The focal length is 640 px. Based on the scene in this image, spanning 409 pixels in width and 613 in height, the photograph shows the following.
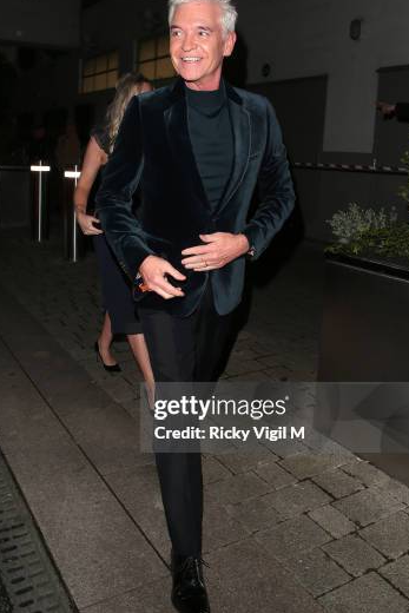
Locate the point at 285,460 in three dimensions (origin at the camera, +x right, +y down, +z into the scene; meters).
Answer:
(0.43, 0.81, 3.41)

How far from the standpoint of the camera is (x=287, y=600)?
7.80 feet

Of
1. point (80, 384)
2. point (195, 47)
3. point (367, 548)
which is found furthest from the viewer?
point (80, 384)

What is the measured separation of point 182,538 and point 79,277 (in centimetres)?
578

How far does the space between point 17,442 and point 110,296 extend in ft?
3.13

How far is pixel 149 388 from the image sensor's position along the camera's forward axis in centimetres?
355

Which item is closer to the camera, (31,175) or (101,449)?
(101,449)

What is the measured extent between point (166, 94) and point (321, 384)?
193 cm

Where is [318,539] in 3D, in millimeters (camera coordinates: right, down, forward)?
(485, 988, 2750)

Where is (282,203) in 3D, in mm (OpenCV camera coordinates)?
(296, -393, 2448)

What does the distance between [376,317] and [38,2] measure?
74.9ft

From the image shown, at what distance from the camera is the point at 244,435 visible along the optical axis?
369 centimetres

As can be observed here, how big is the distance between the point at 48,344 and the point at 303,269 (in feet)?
16.1

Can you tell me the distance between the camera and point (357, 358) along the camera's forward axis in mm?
3285

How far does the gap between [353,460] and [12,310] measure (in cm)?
387

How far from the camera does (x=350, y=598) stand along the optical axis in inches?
94.6

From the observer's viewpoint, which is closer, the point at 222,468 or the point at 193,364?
the point at 193,364

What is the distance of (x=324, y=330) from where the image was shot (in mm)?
3447

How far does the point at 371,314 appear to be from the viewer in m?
3.17

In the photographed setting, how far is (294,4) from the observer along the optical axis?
1209 centimetres

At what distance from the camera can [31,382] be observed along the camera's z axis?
173 inches

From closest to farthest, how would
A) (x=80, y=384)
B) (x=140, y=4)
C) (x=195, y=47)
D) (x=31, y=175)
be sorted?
(x=195, y=47)
(x=80, y=384)
(x=31, y=175)
(x=140, y=4)

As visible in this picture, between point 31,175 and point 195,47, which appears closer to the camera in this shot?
point 195,47
